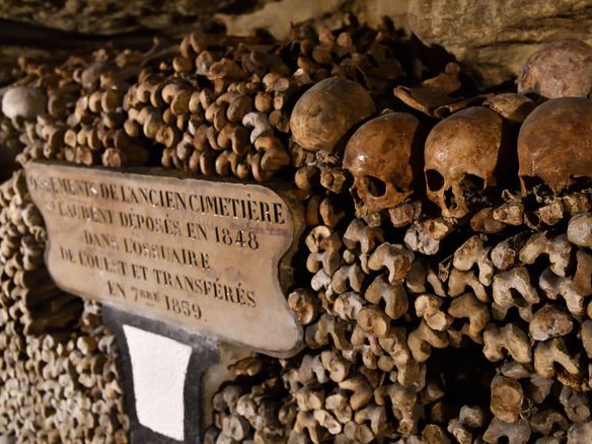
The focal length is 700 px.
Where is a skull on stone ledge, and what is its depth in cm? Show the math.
Position in the image: (384, 161)
Endpoints: (363, 216), (402, 113)
Span in pixels = sqrt((402 - 363)**2 + (216 - 113)**2) = 110 px
Physical span ~ 15.5 cm
Depth = focal length * physical span / span in pixels = 700 * 15.5 / 110 = 98.6 cm
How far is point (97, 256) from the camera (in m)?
1.40
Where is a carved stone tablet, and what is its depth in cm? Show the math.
Position in the image: (174, 249)
Endpoints: (32, 199), (286, 288)
Span in pixels = sqrt((286 - 32)**2 + (288 - 199)**2) = 269 px
Physical span ~ 48.3 cm
Depth = focal length * physical span / span in pixels = 700 * 48.3 / 269 = 125.7 cm
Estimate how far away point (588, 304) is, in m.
0.85
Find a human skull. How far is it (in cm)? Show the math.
Position in the image: (463, 157)
Endpoints: (442, 215), (487, 108)
Span in pixels = sqrt((487 - 442)**2 + (215 - 108)**2) = 116 px
Physical span ~ 15.1 cm
Depth = focal length * physical span / span in pixels = 700 * 15.1 / 116 = 91.1 cm
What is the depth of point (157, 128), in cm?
127.4
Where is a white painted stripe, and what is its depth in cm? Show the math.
Position in the image: (158, 380)
Endpoints: (149, 331), (169, 437)
Span in pixels = sqrt((169 - 149)**2 + (437 - 331)**2) = 108 px
Physical span ~ 21.3 cm
Depth = focal length * physical span / span in pixels = 700 * 21.3 / 108 = 138.1 cm
